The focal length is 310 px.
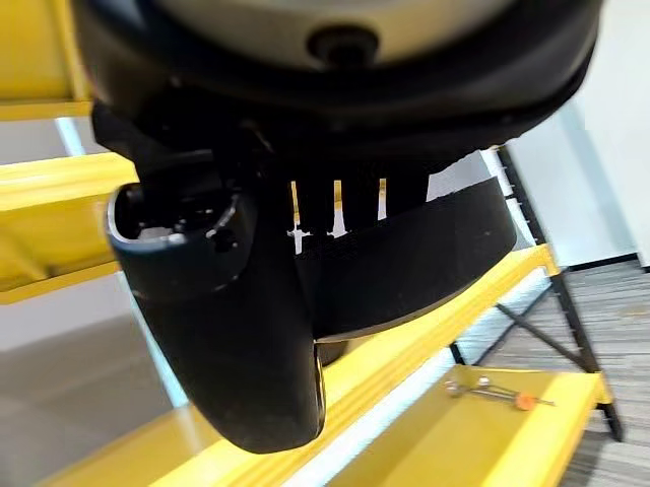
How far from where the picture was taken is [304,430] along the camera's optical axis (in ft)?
0.28

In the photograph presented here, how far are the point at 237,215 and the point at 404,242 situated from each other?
0.05 m

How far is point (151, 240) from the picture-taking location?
0.06 m

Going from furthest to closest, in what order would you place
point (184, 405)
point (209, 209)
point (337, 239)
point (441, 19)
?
point (184, 405)
point (337, 239)
point (209, 209)
point (441, 19)

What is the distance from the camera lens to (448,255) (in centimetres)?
9.0

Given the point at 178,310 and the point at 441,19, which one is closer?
the point at 441,19

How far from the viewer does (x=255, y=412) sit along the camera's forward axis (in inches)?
2.99

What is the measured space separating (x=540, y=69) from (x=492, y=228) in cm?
5.8

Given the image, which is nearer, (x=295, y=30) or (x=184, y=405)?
(x=295, y=30)

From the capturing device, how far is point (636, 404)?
0.90 metres

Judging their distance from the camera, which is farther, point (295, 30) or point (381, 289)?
point (381, 289)

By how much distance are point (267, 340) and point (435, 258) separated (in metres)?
0.05

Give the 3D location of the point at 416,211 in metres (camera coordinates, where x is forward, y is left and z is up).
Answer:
(0.088, -0.026, 0.012)

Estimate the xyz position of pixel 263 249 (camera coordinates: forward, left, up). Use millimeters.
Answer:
(63, 12, 1)

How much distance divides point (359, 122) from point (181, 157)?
34 millimetres

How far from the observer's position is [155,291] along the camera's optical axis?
6.1 centimetres

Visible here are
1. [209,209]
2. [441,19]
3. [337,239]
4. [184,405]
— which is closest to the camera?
[441,19]

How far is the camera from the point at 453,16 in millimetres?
41

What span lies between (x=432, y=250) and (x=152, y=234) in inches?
2.77

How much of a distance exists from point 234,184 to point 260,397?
1.98 inches

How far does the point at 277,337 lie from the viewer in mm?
69

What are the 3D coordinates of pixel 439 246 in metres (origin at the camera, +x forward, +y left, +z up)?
(0.089, -0.033, 0.002)

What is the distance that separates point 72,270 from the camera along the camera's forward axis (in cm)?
44.9
